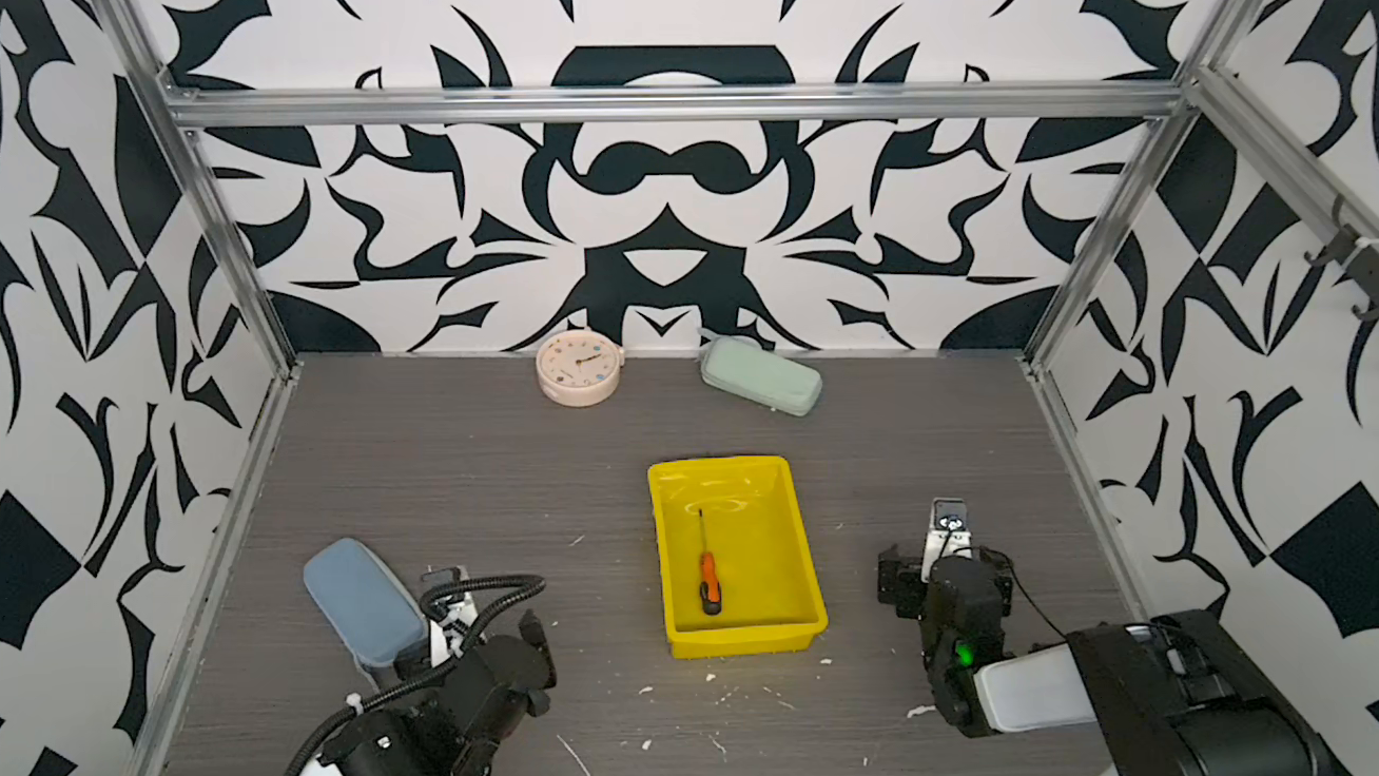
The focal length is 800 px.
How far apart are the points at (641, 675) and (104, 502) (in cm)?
62.3
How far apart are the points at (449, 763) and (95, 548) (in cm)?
52.2
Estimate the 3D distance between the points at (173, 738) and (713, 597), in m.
0.63
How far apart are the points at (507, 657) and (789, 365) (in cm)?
70.4
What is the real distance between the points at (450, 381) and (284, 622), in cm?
43.4
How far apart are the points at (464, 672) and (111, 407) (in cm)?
56.8
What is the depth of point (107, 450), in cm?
87.9
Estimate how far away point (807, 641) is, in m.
0.92
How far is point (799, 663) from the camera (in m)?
0.92
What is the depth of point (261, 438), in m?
1.21
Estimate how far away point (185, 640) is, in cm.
99.4
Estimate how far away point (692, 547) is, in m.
1.03
